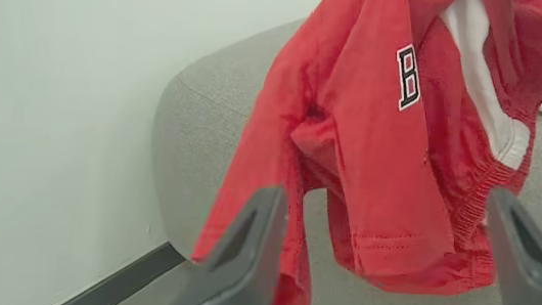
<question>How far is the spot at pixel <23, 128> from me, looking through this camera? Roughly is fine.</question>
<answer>roughly 587 mm</answer>
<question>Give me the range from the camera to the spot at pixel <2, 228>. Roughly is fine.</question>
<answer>roughly 605 mm</answer>
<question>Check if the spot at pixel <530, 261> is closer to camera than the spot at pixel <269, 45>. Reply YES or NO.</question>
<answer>YES</answer>
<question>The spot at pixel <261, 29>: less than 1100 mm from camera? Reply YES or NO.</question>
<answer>YES</answer>
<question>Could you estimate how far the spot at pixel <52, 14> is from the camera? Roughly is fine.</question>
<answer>roughly 568 mm</answer>
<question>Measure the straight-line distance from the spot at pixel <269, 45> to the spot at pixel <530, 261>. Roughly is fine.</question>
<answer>roughly 542 mm</answer>
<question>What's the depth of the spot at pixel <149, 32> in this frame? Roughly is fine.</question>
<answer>roughly 646 mm</answer>
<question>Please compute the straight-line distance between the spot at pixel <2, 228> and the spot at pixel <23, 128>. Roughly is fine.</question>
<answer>roughly 115 mm</answer>
